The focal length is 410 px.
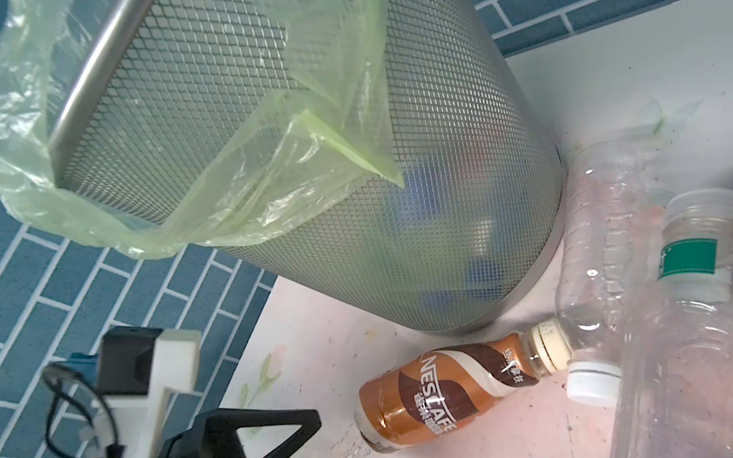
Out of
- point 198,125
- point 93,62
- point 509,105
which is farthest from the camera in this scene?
point 509,105

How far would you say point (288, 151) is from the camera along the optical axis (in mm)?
188

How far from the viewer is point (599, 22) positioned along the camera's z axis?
42.1cm

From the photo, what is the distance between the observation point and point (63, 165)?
0.158m

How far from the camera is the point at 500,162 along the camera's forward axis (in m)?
0.260

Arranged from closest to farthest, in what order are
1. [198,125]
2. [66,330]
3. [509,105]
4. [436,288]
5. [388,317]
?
[198,125] < [509,105] < [436,288] < [388,317] < [66,330]

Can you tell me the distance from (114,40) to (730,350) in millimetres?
272

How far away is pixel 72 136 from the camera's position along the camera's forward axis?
16.0cm

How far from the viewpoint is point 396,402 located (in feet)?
0.902

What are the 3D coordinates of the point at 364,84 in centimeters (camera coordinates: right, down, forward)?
(0.2, -5.8, 19.0)

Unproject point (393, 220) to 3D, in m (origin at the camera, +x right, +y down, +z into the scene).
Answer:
(0.018, -0.003, 0.239)

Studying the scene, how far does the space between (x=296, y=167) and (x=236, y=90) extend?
0.037 meters

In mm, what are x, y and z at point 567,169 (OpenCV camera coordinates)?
(174, -47, 337)

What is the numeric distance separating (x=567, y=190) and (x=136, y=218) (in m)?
0.296

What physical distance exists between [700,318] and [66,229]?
11.53 inches

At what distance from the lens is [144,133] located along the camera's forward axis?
176mm

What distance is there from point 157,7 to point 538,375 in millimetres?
262

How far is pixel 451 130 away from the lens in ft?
0.754

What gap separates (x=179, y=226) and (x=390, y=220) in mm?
106

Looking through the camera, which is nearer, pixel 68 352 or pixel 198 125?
pixel 198 125

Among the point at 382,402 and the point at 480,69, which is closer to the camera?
the point at 480,69

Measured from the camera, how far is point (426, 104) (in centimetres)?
21.7

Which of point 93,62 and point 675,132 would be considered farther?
point 675,132
